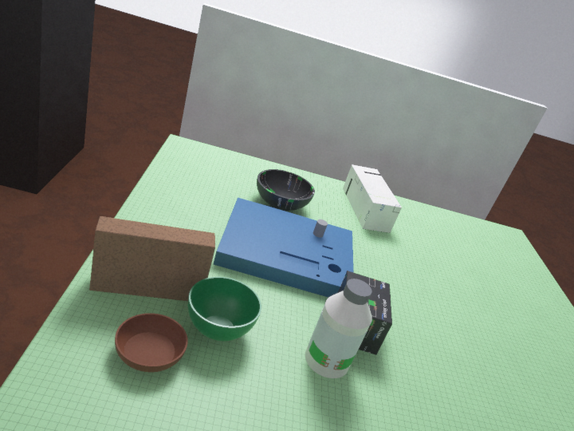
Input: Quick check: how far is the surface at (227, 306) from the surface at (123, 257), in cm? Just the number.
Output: 14.3
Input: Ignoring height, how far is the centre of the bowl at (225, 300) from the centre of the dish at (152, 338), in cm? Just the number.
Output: 9.2
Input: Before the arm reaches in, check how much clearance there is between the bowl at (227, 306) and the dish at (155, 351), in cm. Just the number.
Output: 1.3
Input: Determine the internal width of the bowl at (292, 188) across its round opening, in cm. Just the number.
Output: 10.1
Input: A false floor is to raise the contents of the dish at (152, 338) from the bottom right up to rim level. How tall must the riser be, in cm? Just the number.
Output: 1.9
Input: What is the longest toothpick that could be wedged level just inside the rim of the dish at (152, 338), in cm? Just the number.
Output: 7.4
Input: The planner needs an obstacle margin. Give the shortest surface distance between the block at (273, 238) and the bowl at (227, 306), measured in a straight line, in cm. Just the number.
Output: 8.1
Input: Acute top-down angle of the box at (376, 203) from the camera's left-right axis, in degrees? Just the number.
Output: 81
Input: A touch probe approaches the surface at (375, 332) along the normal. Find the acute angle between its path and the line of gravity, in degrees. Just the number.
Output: 90
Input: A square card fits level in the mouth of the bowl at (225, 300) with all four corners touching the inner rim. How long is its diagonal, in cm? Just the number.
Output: 8.4
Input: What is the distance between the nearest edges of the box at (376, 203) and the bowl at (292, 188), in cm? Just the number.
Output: 10.0
